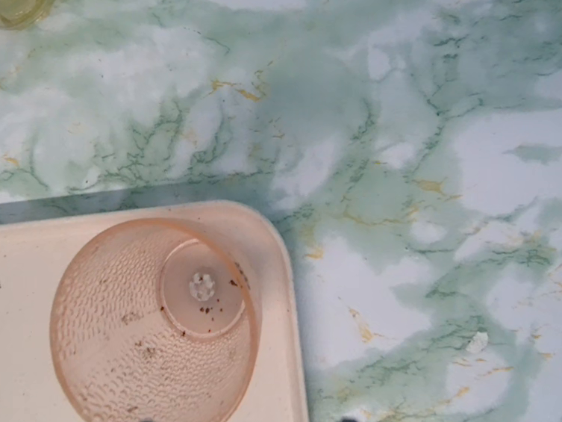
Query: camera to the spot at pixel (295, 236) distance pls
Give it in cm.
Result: 24.9 cm
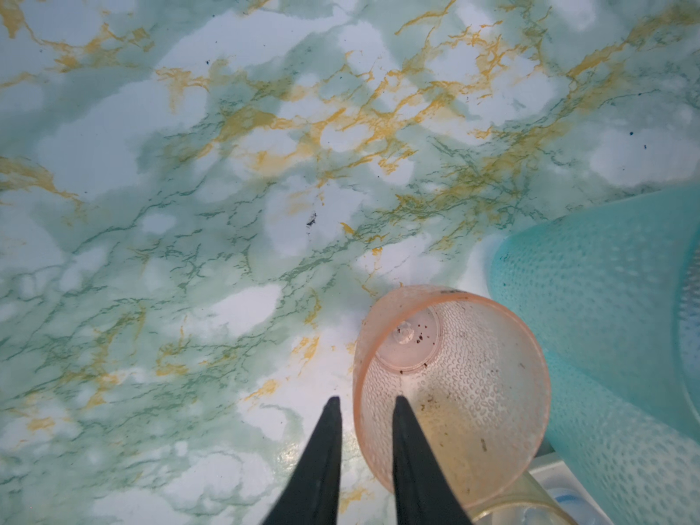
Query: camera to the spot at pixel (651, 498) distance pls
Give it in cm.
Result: 10.6 cm
